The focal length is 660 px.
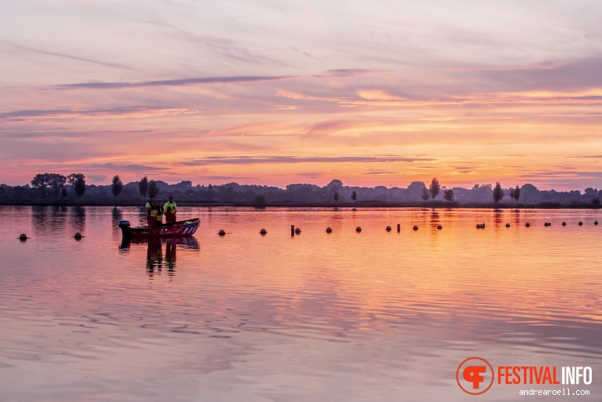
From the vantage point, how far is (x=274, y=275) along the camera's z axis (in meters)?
26.1

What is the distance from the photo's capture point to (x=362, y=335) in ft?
48.5

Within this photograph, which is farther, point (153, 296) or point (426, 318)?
point (153, 296)

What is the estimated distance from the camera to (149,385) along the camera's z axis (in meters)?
11.0

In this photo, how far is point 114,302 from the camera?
19078mm

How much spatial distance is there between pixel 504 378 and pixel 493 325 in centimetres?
450

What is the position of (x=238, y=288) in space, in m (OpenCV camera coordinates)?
(-2.10, 2.92, 22.08)

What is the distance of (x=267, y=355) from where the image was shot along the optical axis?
1288 centimetres

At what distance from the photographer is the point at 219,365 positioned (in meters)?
12.2

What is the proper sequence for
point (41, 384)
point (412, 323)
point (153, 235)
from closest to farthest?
point (41, 384) < point (412, 323) < point (153, 235)

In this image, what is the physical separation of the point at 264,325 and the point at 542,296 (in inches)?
382

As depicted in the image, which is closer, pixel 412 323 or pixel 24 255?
pixel 412 323

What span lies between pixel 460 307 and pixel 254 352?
7673mm

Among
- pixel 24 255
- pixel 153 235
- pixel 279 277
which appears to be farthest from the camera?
pixel 153 235

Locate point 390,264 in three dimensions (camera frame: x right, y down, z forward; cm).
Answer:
(417, 295, 3083)

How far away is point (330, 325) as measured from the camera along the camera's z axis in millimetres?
15867

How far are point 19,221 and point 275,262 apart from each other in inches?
2071

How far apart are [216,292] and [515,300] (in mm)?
9220

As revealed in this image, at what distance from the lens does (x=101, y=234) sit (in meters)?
52.4

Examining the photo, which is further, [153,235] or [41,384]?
[153,235]

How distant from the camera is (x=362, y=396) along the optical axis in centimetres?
1044

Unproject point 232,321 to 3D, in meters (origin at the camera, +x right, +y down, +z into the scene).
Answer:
(-1.69, 2.96, 16.34)

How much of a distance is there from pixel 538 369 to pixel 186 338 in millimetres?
7177
